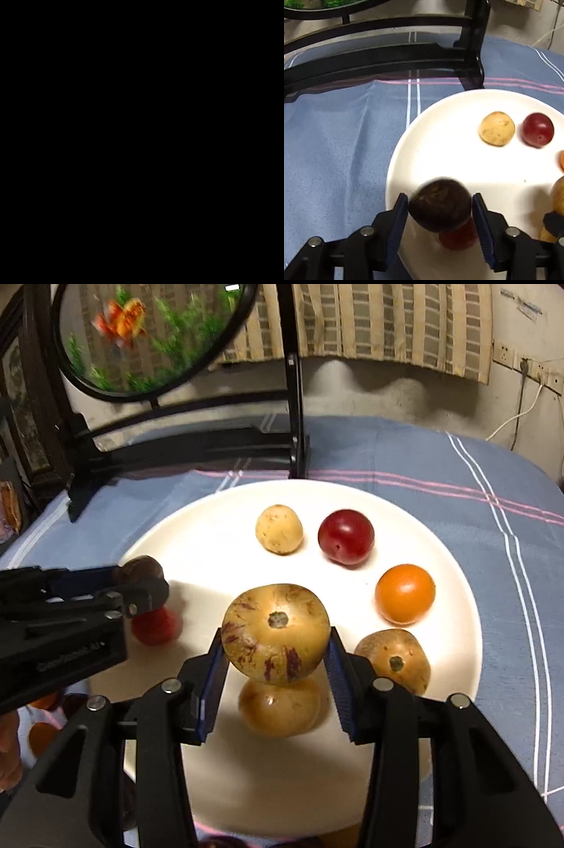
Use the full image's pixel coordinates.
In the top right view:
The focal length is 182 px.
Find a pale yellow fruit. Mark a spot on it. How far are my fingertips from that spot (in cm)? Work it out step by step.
Where the fingertips would meet: at (438, 198), depth: about 13.1 cm
Pale yellow fruit: at (497, 128), depth: about 17.7 cm
Ahead = object depth - fingertip depth = 17.7 - 13.1 = 4.6 cm
Right of the fingertips: about 5.9 cm
Down from the fingertips: about -5.7 cm
Distance = sqrt(ahead^2 + right^2 + down^2) = sqrt(4.6^2 + 5.9^2 + (-5.7)^2) = 9.4 cm
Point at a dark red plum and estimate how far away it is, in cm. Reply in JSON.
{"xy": [537, 129], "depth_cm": 17.7}
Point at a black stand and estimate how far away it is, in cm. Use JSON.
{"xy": [368, 61], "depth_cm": 21.8}
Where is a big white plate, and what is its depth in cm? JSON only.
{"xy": [454, 152], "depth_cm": 18.4}
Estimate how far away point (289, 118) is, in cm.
20.2
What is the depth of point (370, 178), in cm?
16.0
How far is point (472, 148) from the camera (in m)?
0.19
